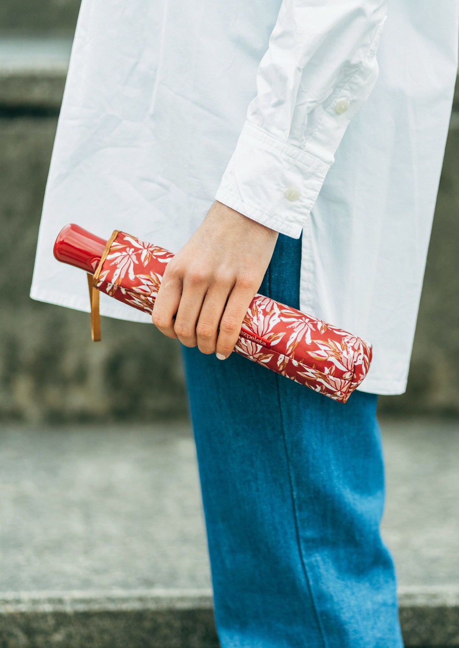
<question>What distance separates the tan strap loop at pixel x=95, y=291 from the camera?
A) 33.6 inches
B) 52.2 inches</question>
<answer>A</answer>
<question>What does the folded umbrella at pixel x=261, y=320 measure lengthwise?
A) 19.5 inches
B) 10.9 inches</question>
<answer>B</answer>
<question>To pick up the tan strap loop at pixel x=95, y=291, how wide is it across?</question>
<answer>0.3 inches</answer>
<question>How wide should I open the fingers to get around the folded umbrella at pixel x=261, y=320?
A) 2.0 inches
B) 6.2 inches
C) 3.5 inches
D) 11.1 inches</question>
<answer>A</answer>
